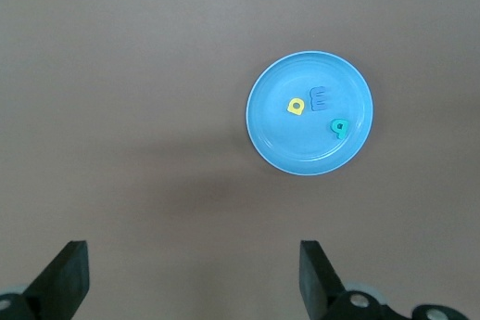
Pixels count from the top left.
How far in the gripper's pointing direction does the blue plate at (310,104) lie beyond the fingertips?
Approx. 0.413 m

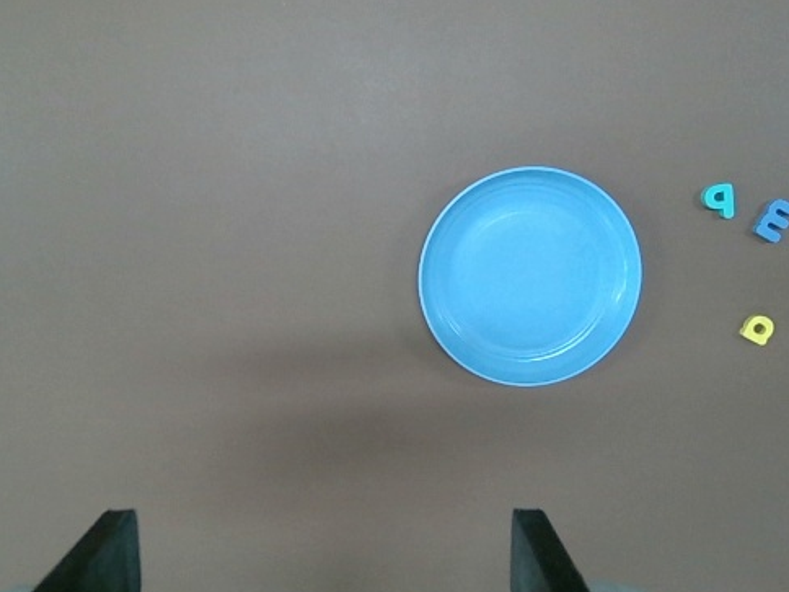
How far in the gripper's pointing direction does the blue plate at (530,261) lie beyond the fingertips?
Approx. 0.416 m

